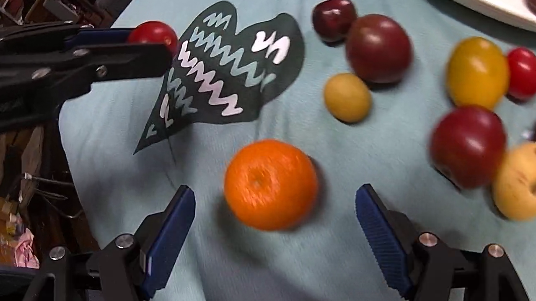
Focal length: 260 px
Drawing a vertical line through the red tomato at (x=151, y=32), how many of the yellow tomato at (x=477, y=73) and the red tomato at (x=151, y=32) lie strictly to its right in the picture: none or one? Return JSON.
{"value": "one"}
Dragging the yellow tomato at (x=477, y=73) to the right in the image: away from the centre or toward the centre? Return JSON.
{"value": "away from the centre"}
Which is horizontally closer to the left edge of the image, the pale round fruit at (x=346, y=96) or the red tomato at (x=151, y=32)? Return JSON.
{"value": "the red tomato"}
